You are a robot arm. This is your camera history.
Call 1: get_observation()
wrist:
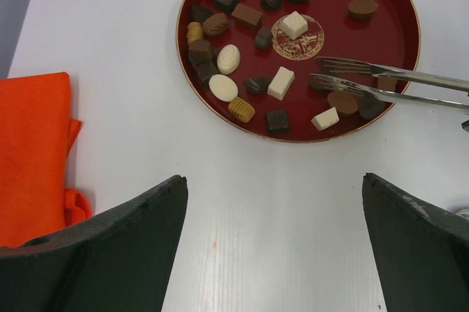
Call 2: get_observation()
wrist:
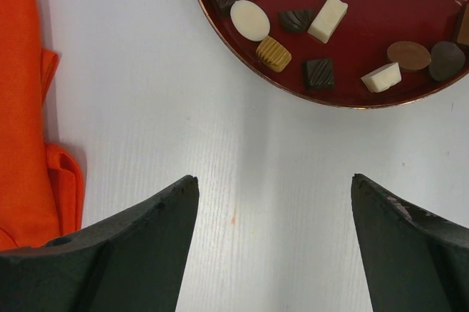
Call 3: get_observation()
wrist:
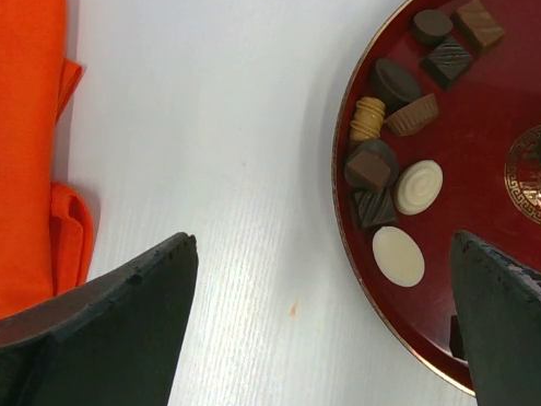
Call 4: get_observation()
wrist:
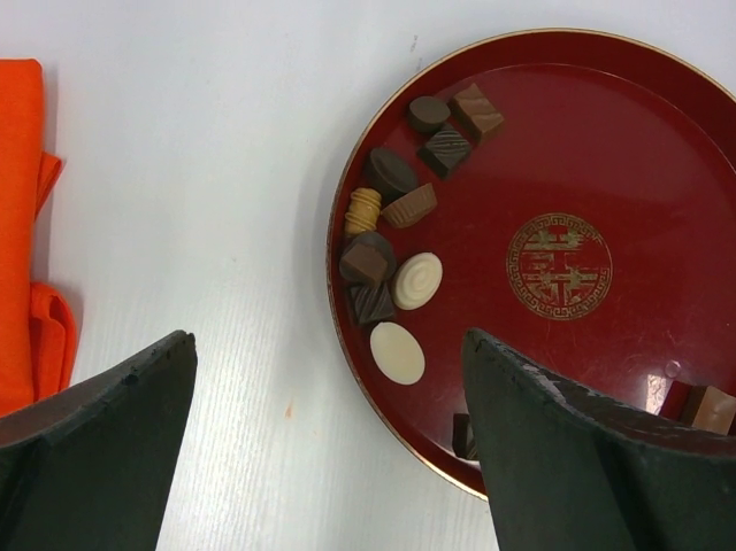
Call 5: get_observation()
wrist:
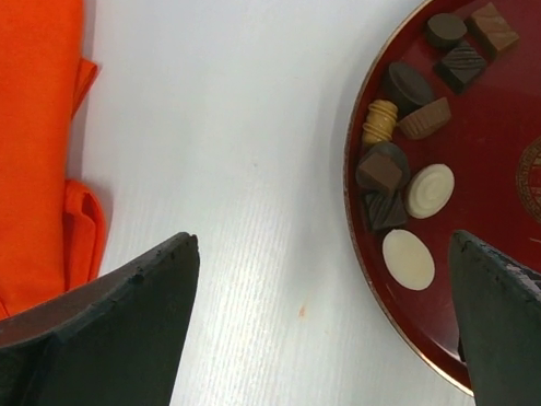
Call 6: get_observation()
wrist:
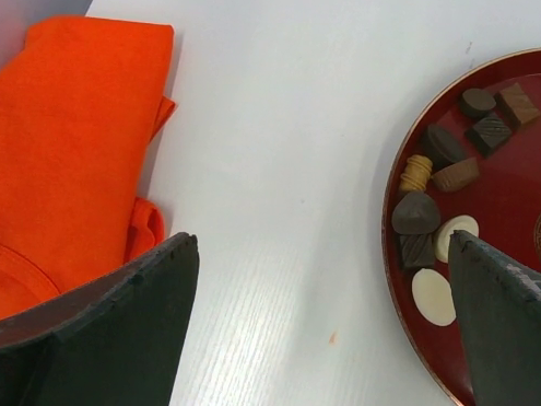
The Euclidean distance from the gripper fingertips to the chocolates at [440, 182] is 21.7 cm.
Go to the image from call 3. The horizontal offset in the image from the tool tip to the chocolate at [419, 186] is 6.2 cm to the right.
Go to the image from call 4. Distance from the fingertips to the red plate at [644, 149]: 29.9 cm.
